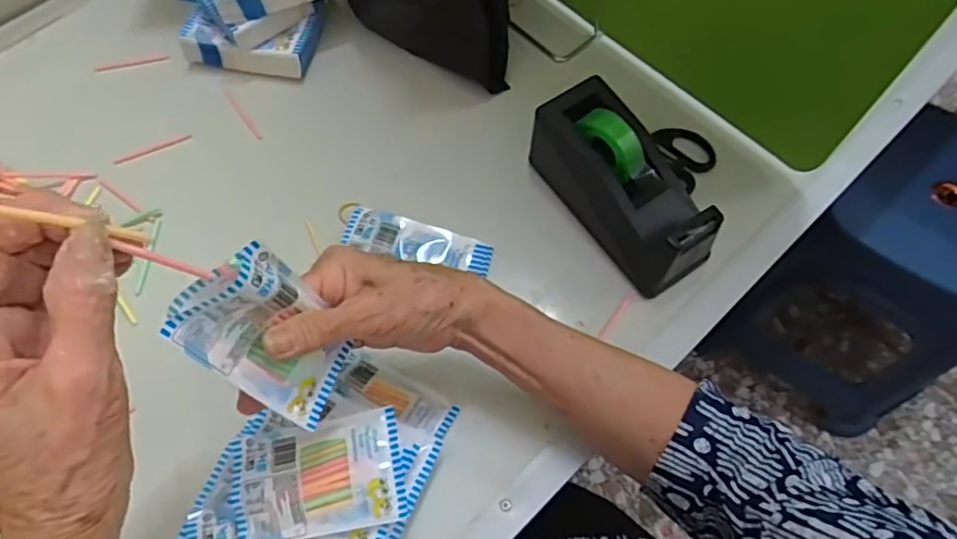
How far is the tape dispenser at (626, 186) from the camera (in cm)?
45.2
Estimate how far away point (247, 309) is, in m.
0.31
